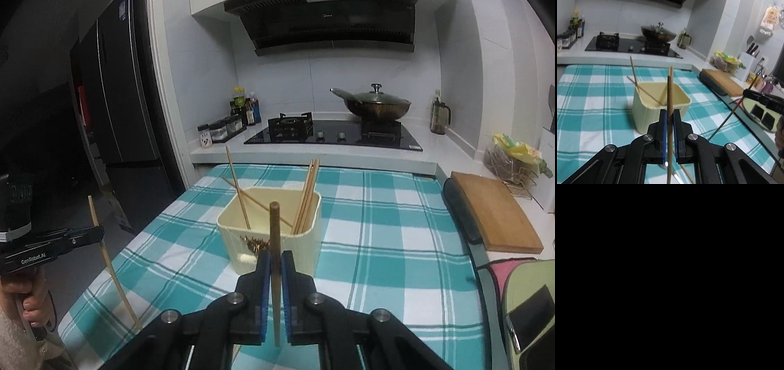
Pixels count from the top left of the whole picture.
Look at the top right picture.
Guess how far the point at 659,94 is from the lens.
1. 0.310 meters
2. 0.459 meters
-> 2.
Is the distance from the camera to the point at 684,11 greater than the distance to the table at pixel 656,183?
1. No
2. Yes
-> 2.
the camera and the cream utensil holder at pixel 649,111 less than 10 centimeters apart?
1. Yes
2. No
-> 2.
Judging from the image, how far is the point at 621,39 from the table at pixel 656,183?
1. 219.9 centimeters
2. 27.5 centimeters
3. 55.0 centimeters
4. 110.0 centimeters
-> 4.
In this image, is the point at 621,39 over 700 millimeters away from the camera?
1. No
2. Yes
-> 2.
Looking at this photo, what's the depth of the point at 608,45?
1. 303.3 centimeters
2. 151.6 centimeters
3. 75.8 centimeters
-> 3.
